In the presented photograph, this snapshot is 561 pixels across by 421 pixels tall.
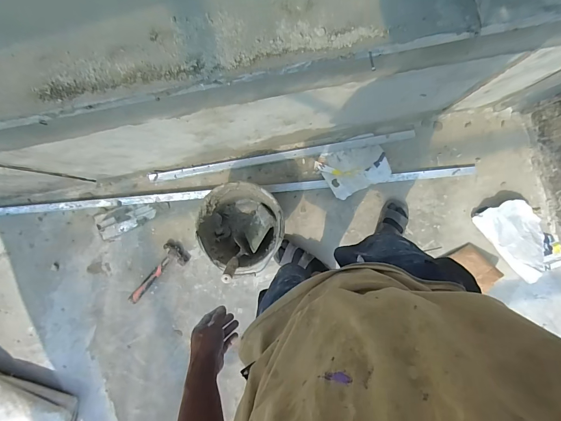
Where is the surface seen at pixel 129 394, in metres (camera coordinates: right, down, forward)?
(-0.581, 0.711, 1.247)

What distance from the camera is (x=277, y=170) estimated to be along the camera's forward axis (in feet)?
3.95

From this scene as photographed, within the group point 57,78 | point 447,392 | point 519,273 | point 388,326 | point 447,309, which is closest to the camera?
point 447,392

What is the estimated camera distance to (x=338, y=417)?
216mm

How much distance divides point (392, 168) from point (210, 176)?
2.315 ft

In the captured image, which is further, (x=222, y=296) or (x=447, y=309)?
(x=222, y=296)

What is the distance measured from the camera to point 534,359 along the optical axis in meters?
0.23

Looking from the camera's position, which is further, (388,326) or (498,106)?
(498,106)

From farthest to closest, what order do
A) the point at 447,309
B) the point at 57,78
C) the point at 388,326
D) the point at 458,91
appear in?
the point at 458,91, the point at 57,78, the point at 447,309, the point at 388,326

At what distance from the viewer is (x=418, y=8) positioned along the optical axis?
0.46 metres

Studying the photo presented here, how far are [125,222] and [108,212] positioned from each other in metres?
0.07

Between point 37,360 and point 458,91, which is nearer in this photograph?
point 458,91

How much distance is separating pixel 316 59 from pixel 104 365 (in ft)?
4.30

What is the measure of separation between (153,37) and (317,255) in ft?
3.00

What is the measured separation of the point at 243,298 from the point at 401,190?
28.85 inches

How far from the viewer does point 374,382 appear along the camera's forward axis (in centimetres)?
22.8

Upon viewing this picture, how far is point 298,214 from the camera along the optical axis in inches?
48.12

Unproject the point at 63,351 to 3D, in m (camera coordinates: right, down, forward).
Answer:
(-0.811, 0.527, 1.218)

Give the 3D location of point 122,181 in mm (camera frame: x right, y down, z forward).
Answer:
(-584, -108, 1204)

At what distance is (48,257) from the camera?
1242 mm

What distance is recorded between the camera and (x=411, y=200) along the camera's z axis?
3.953ft

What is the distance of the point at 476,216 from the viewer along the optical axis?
1170 mm

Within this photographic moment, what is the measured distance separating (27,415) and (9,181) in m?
0.82
